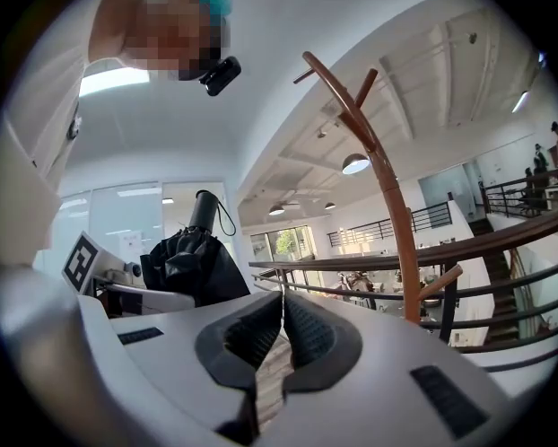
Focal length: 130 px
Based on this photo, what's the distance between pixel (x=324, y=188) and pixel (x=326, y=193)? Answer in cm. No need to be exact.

40 cm

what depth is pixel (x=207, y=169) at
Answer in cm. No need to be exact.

205 cm

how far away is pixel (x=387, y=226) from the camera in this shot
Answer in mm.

4865 mm

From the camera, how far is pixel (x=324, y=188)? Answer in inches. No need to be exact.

230 in

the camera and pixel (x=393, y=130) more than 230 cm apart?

yes

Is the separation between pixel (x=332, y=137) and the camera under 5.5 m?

yes

